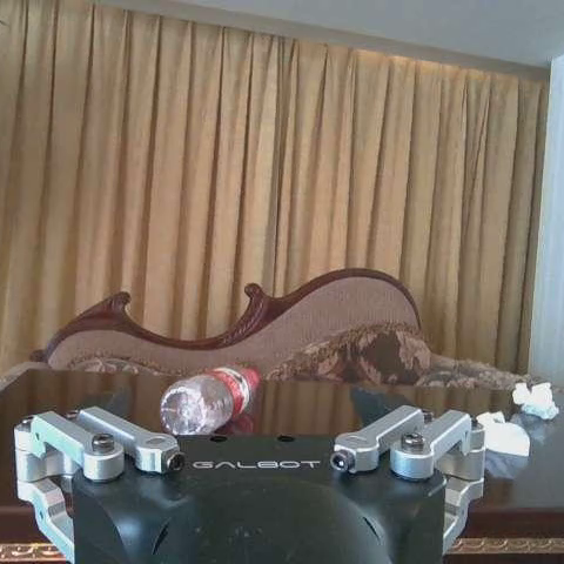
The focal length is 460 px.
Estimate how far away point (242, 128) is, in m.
2.497
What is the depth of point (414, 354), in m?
1.808
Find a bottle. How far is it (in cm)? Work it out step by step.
Location: (201, 402)
Edges: (202, 374), (219, 425)
Apparent size = sqrt((219 - 202)**2 + (425 - 374)**2) = 54 px
Physical size ~ 5.7 cm
Distance = focal length * physical size / apparent size = 460 * 5.7 / 54 = 48.6 cm
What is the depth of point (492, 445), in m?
0.520
